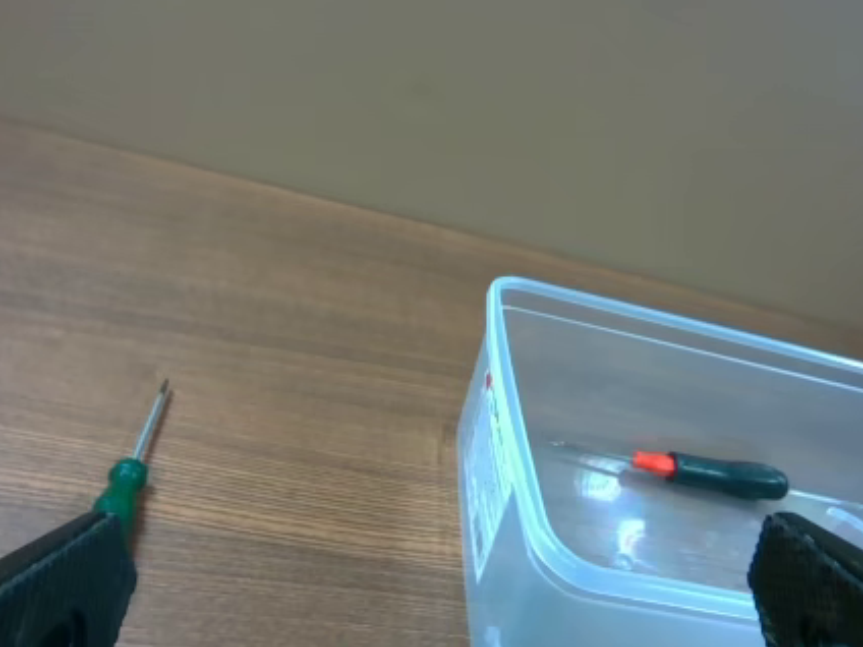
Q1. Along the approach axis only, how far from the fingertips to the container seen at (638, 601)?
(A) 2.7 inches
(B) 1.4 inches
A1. A

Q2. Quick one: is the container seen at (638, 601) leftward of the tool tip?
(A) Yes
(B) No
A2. B

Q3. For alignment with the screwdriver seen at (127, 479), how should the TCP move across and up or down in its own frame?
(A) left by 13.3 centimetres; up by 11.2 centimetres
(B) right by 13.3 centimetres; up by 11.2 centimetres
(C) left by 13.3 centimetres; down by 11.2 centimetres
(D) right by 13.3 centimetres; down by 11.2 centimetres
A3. C

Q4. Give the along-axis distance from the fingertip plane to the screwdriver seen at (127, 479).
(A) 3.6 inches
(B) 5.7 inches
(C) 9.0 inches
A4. B

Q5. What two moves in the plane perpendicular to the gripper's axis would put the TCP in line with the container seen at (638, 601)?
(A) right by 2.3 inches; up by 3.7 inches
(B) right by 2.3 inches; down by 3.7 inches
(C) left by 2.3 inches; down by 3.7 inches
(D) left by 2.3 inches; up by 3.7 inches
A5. B

